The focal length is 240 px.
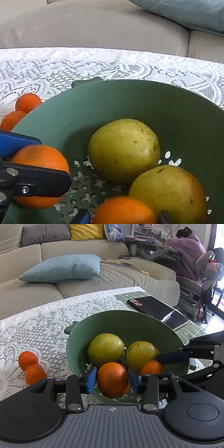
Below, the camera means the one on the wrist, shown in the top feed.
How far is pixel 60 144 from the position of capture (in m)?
0.243

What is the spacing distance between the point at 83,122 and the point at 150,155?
0.081 meters

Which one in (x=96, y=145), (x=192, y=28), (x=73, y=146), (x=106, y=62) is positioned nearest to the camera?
(x=96, y=145)

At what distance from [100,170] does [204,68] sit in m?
0.329

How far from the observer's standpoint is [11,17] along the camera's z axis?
991 mm

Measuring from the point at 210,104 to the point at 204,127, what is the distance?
23 mm

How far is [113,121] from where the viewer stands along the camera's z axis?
23.8 centimetres

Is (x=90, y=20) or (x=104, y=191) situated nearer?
(x=104, y=191)

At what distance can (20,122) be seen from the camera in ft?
0.665

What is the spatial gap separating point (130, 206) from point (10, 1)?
4.059 ft

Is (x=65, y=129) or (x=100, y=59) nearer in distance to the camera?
(x=65, y=129)

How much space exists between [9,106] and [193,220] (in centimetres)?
33.0

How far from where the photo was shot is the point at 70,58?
0.514m

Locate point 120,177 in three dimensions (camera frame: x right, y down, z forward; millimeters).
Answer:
(7, 58, 214)

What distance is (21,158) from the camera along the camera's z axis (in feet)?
0.518

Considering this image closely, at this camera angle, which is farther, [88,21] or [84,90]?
[88,21]

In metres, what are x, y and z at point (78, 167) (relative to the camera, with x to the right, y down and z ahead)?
(-0.036, 0.058, 0.252)

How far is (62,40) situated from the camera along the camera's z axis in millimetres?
631

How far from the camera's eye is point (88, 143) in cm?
26.0

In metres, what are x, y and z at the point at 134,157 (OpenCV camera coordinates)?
(0.019, 0.039, 0.207)

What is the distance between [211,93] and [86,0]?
2.701 feet

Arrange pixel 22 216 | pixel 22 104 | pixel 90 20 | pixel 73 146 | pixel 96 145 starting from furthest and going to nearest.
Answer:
pixel 90 20 > pixel 22 104 > pixel 73 146 > pixel 96 145 > pixel 22 216

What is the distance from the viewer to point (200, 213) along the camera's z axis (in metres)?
0.158
